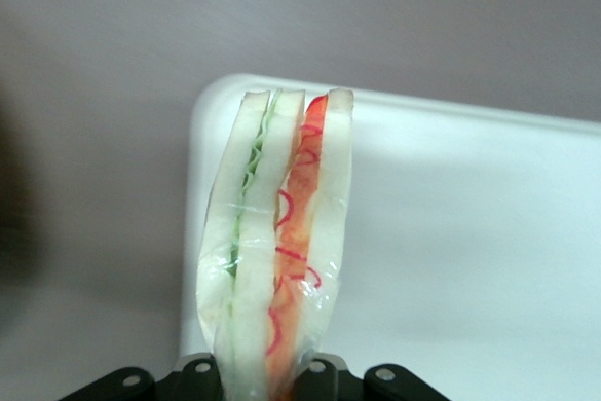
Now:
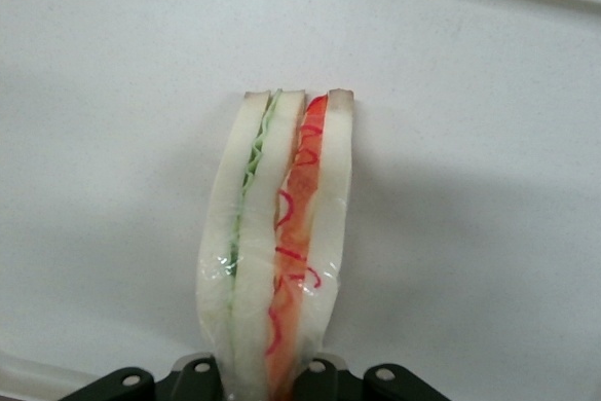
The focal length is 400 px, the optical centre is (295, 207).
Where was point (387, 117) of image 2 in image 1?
[504, 209]
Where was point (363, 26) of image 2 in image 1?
[489, 155]
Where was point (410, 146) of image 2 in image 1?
[519, 226]
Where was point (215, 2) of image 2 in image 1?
[392, 146]
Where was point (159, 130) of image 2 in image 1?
[350, 229]
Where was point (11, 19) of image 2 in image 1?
hidden
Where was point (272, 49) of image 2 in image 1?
[430, 173]
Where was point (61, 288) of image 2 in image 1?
hidden
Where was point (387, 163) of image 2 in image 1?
[504, 238]
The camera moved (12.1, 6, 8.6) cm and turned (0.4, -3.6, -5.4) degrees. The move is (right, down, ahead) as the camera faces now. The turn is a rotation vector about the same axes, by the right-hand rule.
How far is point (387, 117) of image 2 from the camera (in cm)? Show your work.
Match in image 1: (504, 209)
Lens distortion: small
Corrected for the turn = (504, 209) rotated by (-0.4, 3.6, 5.4) degrees = (536, 233)
Shift in x = 536 − 387 = 149 px
Pixels from centre = 536 − 295 = 241 px
Depth = (focal length × move right − pixels from centre × move ahead) ÷ shift = (400 × 12.1 − 241 × 8.6) ÷ 149 = (4840 − 2072.6) ÷ 149 = 2767.4 ÷ 149 = 18.6 cm
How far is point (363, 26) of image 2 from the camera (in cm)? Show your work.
Match in image 1: (489, 155)
Lens distortion: small
Corrected for the turn = (489, 155) rotated by (-0.4, 3.6, 5.4) degrees = (525, 176)
Shift in x = 525 − 363 = 162 px
Pixels from centre = 525 − 295 = 230 px
Depth = (focal length × move right − pixels from centre × move ahead) ÷ shift = (400 × 12.1 − 230 × 8.6) ÷ 162 = (4840 − 1978) ÷ 162 = 2862 ÷ 162 = 17.7 cm
